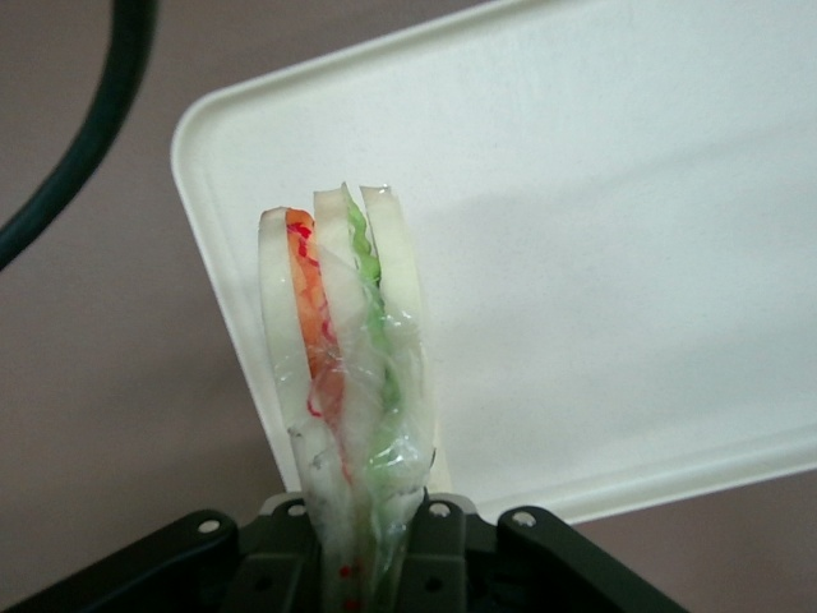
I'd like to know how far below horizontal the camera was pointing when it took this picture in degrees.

79

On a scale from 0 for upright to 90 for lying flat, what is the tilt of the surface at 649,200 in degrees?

89

